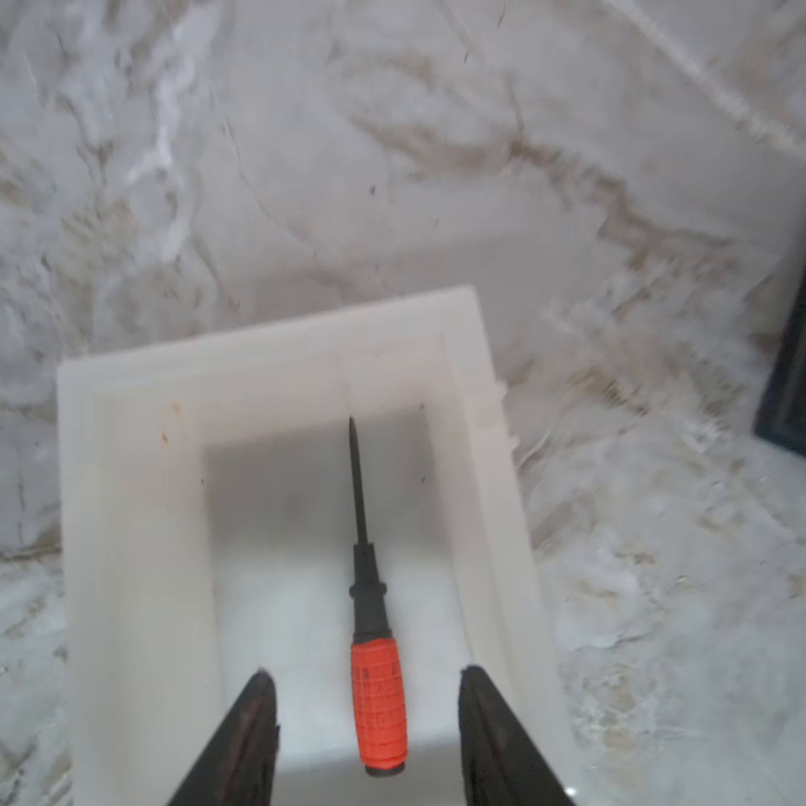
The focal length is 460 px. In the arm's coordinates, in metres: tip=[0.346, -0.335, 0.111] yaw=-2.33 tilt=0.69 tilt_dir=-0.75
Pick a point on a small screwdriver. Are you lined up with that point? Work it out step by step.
Small screwdriver: at (365, 595)
Where the gripper would land if lowered straight down: (372, 613)
Offset right in the image ≈ -0.003 m
Offset up in the image ≈ 0.006 m
Image right, in the arm's axes = (cos(yaw), sin(yaw)) = (cos(-2.33), sin(-2.33)) = (-0.688, -0.725)
Image up, in the arm's axes = (-sin(yaw), cos(yaw)) = (0.725, -0.688)
Move = offset right × image right + offset up × image up = -0.003 × (-0.688, -0.725) + 0.006 × (0.725, -0.688) = (0.006, -0.002) m
Target = tip + move = (0.346, -0.335) + (0.006, -0.002) = (0.352, -0.337) m
Distance to move = √(0.006² + (-0.002)²) = 0.006 m
Lined up (within 0.02 m)? 0.006 < 0.02, so yes
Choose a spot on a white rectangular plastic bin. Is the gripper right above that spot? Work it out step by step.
White rectangular plastic bin: at (136, 501)
Where the gripper would land if lowered straight down: (372, 613)
Offset right in the image ≈ -0.074 m
Offset up in the image ≈ 0.037 m
Image right, in the arm's axes = (cos(yaw), sin(yaw)) = (cos(-2.33), sin(-2.33)) = (-0.688, -0.725)
Image up, in the arm's axes = (-sin(yaw), cos(yaw)) = (0.725, -0.688)
Move = offset right × image right + offset up × image up = -0.074 × (-0.688, -0.725) + 0.037 × (0.725, -0.688) = (0.078, 0.028) m
Target = tip + move = (0.346, -0.335) + (0.078, 0.028) = (0.424, -0.307) m
Distance to move = √(0.078² + 0.028²) = 0.083 m
Lined up (within 0.02 m)? 0.083 ≥ 0.02, so no
